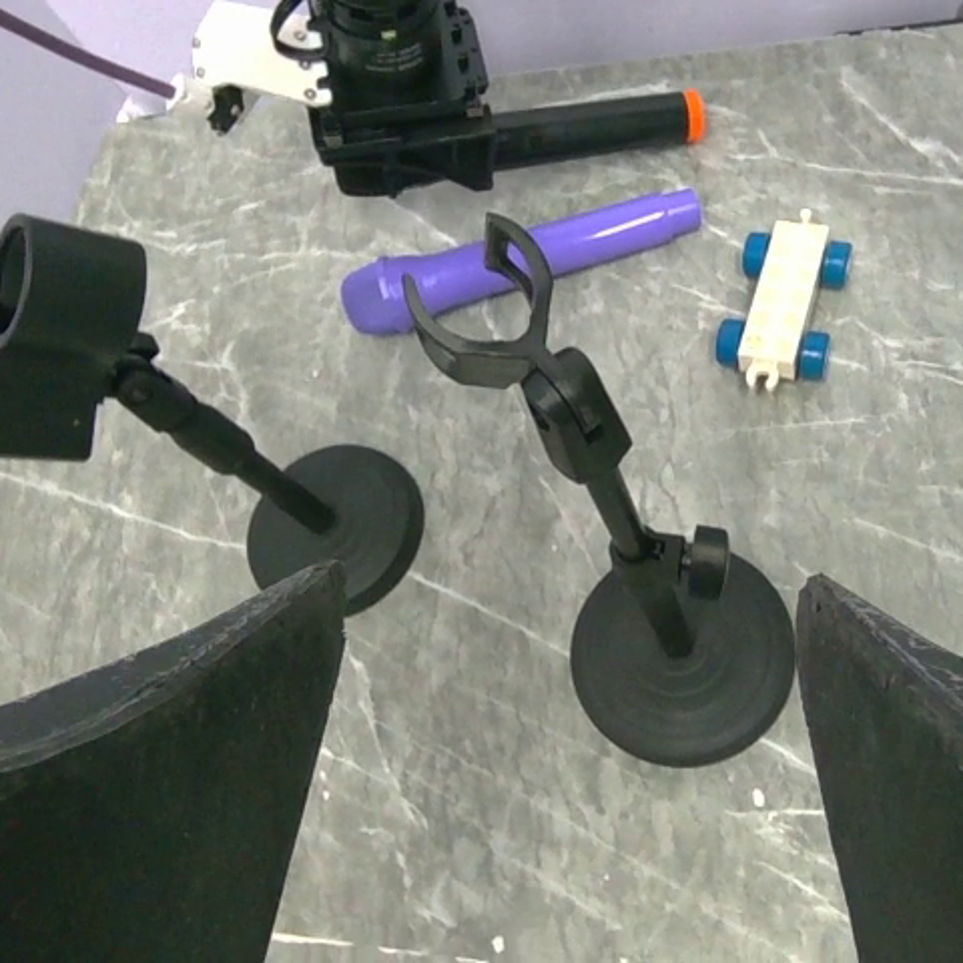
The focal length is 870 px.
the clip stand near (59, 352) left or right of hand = left
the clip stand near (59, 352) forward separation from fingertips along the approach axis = 15.8cm
